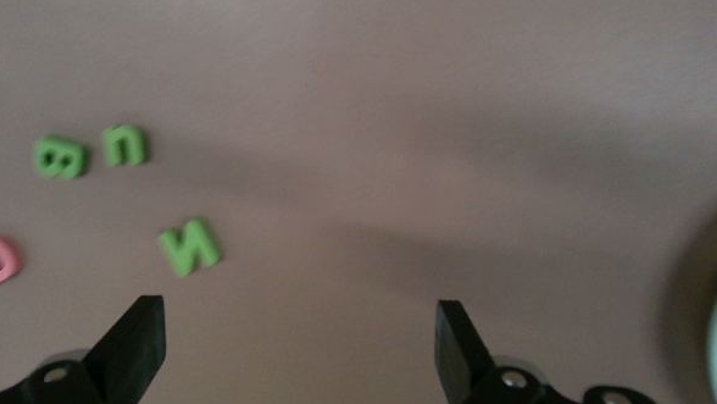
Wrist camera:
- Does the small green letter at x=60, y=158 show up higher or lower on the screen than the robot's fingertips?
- higher
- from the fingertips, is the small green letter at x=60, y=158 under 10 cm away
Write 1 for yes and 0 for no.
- 0
